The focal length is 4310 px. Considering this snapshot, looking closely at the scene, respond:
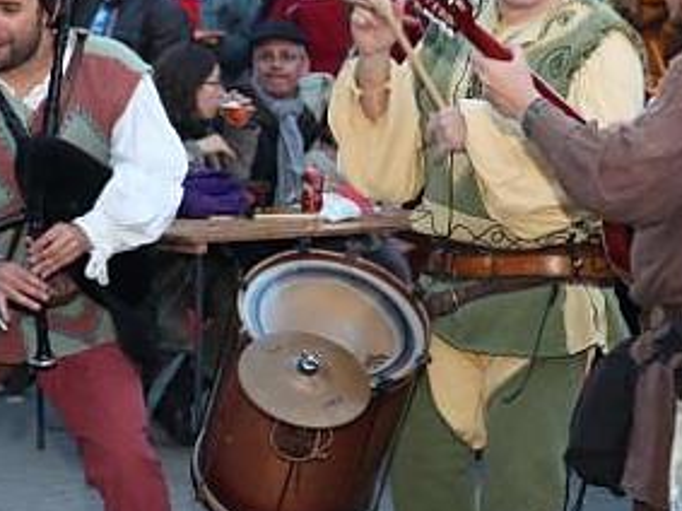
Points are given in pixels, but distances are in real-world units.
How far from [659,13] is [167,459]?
8999 mm

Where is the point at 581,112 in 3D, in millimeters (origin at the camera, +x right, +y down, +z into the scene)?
(538, -320, 9618)

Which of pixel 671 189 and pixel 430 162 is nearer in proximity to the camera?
pixel 671 189

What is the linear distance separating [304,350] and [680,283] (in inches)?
68.1

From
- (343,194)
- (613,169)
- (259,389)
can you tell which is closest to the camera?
(613,169)

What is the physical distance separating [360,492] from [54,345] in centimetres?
82

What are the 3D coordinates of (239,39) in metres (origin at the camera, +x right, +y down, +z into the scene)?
(-0.45, -0.96, 19.19)

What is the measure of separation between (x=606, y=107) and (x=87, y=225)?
1247mm

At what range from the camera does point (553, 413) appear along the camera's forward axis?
991cm

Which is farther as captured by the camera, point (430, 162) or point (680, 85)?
point (430, 162)

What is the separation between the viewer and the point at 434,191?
9994 mm

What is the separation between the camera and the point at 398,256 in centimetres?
1457

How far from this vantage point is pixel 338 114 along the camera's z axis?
10.2 meters

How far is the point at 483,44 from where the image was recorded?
8518 mm

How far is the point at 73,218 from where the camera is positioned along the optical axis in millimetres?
10039

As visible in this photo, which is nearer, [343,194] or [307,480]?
[307,480]

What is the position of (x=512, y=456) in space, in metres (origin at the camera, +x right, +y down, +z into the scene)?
(0.39, 0.46, 9.88)

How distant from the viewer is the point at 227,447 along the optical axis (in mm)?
9941

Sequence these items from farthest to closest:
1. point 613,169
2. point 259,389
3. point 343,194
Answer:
point 343,194 > point 259,389 > point 613,169

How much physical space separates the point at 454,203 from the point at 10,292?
3.42 feet

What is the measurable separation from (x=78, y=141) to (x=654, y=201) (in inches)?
97.3

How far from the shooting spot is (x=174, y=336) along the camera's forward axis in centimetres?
1573

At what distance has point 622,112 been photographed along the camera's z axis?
9736 mm
